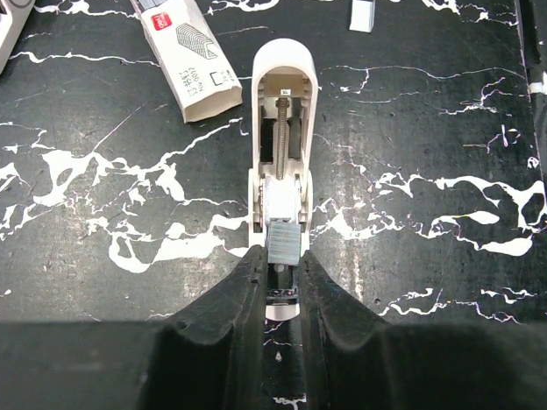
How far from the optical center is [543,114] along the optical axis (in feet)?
0.664

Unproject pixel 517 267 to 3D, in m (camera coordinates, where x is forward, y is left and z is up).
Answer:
(0.180, -0.120, -0.031)

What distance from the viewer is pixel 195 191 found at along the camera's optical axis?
0.183 meters

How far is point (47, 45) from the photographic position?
0.649ft

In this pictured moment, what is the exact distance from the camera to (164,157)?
18.6 cm

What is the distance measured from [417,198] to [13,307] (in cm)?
19.3

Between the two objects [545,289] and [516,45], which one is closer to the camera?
[545,289]

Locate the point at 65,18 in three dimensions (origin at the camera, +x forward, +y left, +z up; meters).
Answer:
(0.202, 0.109, 0.098)

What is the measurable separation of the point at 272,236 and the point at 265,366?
6.2cm

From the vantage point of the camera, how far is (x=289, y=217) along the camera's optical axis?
15.9 cm

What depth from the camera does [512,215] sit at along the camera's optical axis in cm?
18.6

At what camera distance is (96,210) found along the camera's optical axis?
7.06 inches

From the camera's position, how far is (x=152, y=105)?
19.2cm

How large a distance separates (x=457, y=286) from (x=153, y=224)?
146mm

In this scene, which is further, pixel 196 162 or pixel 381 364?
pixel 196 162

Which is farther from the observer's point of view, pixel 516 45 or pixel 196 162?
pixel 516 45

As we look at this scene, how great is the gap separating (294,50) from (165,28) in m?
0.089
